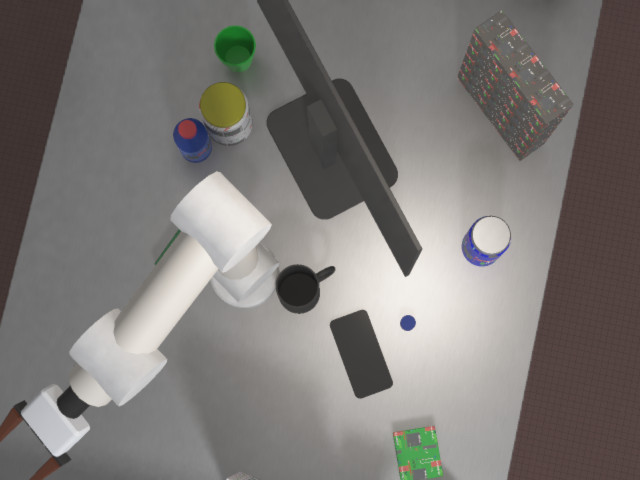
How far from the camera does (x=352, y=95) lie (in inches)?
93.54

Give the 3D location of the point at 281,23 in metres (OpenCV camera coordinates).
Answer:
(-0.061, -0.345, 2.113)

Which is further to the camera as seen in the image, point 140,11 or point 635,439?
point 635,439

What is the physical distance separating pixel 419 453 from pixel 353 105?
0.624 meters

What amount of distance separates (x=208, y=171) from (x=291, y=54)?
29.4 centimetres

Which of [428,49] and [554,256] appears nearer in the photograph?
[428,49]

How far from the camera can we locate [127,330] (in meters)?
1.793

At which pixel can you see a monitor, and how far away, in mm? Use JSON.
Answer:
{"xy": [332, 136], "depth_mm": 2125}

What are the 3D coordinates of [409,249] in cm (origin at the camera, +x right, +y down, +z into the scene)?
(13.4, 1.4, 198.6)

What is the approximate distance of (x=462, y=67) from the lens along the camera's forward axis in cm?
230.9

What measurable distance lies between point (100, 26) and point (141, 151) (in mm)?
244

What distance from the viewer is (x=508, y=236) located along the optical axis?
2.197 metres

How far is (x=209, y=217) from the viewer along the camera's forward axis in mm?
1728

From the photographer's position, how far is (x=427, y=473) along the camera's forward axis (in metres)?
2.267

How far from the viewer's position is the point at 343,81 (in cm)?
238.0

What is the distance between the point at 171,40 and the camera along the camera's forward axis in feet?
7.885

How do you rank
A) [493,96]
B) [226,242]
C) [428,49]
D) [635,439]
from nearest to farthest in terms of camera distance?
[226,242]
[493,96]
[428,49]
[635,439]

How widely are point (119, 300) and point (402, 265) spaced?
1.696 ft
